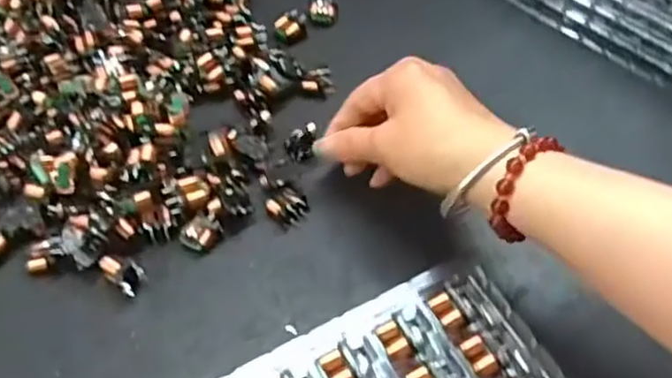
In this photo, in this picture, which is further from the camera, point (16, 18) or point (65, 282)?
point (16, 18)

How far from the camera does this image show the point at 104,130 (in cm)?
41.1

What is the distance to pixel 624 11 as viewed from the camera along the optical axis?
0.488 m

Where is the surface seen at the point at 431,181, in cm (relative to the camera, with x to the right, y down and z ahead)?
(4.9, -0.4, 35.3)

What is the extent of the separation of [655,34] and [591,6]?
4.9 cm

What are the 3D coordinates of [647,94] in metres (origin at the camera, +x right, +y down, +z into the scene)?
(0.220, -0.067, 0.488)

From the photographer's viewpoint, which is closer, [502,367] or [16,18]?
[502,367]

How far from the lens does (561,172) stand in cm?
31.1

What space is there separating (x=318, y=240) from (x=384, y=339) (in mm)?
86

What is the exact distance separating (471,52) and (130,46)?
24.4 centimetres

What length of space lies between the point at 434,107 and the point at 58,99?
24.8cm

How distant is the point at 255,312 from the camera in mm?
383

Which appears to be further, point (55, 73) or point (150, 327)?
point (55, 73)

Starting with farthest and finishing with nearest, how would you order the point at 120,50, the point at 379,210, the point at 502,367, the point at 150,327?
the point at 120,50 → the point at 379,210 → the point at 150,327 → the point at 502,367

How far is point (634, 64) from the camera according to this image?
0.504m

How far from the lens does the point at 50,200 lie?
15.62 inches

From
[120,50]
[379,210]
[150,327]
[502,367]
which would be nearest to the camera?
[502,367]

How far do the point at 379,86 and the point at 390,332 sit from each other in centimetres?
13.0

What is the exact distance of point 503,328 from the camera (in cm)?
34.7

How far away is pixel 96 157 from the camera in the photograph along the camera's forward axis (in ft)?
1.313

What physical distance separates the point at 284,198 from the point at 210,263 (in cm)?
5.8

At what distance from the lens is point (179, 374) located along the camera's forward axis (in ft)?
1.185

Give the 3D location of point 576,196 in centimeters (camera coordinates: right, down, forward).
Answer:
(10.5, 0.3, 30.1)
